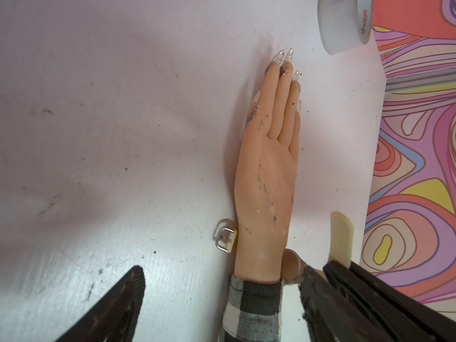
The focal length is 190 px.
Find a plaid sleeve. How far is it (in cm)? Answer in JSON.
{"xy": [251, 319], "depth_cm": 16.2}
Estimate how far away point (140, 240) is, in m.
0.13
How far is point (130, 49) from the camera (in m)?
0.12
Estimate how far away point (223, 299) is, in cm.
19.4
